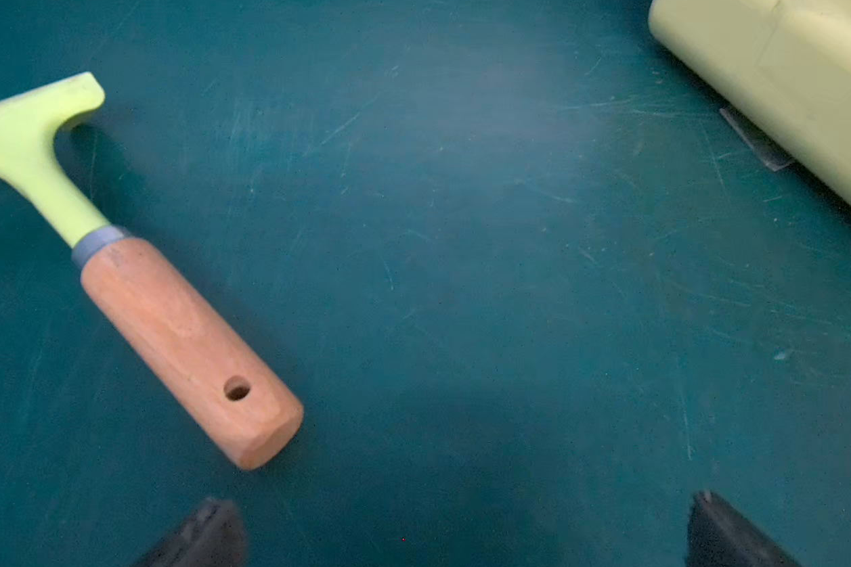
TCP advance needed to reach the green scraper at (x=24, y=143) (cm): 10.1
the green scraper at (x=24, y=143) alignment move from the gripper's centerline (cm): left by 16.2, up by 4.0
